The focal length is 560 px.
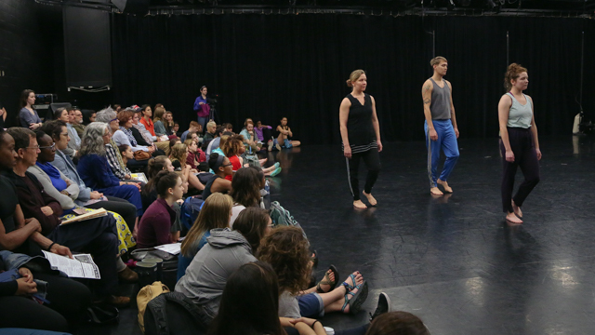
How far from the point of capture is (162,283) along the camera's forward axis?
9.73 ft

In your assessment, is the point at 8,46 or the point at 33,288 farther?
the point at 8,46

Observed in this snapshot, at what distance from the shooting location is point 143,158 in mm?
6035

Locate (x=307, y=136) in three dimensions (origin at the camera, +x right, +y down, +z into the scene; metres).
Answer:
(0.22, -0.72, 12.80)

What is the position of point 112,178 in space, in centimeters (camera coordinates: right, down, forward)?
(-144, 8, 433)

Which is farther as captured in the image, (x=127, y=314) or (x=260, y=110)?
(x=260, y=110)

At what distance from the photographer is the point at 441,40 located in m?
13.0

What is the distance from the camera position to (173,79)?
12.0 m

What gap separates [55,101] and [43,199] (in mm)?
6889

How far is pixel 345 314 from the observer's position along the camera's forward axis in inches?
114

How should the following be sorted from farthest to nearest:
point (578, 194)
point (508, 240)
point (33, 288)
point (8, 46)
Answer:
point (8, 46), point (578, 194), point (508, 240), point (33, 288)

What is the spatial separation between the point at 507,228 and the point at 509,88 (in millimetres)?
1131

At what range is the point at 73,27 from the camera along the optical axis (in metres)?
9.49

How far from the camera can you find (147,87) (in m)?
11.8

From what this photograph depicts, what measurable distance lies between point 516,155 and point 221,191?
232cm

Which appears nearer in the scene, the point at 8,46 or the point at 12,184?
the point at 12,184

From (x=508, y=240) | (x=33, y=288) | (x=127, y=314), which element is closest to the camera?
(x=33, y=288)

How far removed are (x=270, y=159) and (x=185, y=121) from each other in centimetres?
320

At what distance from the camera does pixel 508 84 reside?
4496 mm

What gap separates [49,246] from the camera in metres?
2.80

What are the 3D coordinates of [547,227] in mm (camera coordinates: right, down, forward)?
(1952, 469, 4352)

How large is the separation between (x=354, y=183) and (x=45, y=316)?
3.42 meters

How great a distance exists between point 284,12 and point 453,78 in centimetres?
435
